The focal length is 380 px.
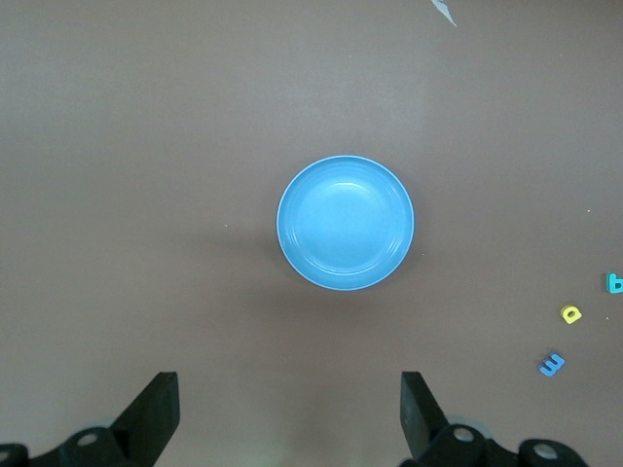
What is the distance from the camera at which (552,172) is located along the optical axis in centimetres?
54.1

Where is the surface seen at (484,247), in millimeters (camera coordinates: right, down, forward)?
(255, 15, 566)

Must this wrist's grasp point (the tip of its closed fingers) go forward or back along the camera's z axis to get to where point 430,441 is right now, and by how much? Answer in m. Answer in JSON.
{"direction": "back", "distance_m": 0.050}

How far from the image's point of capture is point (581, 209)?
549mm

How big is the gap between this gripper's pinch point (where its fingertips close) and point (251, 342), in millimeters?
469

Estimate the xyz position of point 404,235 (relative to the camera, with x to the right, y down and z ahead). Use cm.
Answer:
(13.1, -0.3, 54.9)

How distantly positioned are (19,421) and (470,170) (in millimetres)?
857

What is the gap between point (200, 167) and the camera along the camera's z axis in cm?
56.1

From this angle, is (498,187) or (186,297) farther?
(186,297)

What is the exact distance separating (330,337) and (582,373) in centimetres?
40.9

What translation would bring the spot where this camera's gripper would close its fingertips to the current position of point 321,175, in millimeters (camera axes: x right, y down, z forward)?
(21, -152, 382)

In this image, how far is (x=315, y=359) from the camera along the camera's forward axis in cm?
61.2

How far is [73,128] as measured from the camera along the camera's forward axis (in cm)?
55.7

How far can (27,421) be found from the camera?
2.143 feet

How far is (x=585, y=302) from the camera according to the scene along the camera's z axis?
1.892 feet

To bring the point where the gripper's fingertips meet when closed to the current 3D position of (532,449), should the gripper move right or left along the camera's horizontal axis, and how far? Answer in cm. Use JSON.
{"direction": "right", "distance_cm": 6.7}

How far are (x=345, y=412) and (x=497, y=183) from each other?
437mm

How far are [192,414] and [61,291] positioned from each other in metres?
0.30

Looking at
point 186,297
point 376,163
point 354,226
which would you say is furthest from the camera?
point 186,297

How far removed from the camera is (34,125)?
55.8 centimetres

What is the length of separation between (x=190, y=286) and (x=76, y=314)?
0.658ft

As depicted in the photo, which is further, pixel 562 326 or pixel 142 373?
pixel 142 373

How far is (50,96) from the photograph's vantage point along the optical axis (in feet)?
1.80

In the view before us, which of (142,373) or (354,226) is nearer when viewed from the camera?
(354,226)

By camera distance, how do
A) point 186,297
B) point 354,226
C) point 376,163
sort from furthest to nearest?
point 186,297 → point 354,226 → point 376,163

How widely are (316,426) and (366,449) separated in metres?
0.10

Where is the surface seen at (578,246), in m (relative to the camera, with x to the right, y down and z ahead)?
(0.396, 0.013, 0.560)
